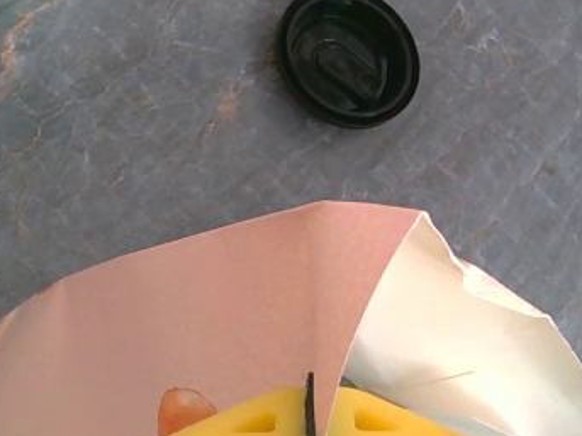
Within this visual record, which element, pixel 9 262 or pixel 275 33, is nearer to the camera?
pixel 9 262

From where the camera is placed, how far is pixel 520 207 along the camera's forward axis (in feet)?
1.461

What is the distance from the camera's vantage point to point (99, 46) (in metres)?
0.346

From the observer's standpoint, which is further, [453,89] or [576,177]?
[576,177]

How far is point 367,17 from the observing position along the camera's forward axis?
0.402m

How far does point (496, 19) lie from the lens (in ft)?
1.538

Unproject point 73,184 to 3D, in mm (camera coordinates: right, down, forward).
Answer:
(-107, -17, 330)

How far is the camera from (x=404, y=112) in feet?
1.376

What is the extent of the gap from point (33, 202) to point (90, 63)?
0.078 metres

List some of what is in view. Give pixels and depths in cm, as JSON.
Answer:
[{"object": "spare lid", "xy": [350, 53], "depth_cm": 40.5}]

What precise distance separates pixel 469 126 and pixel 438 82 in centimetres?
3.6

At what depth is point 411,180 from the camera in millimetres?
413

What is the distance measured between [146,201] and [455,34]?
9.64 inches

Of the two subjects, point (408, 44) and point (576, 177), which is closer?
point (408, 44)

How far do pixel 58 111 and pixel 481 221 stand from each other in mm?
264

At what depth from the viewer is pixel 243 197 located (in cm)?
36.5

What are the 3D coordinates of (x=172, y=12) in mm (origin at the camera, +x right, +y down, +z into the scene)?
(-66, -114, 366)

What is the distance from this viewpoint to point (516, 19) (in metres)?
0.477
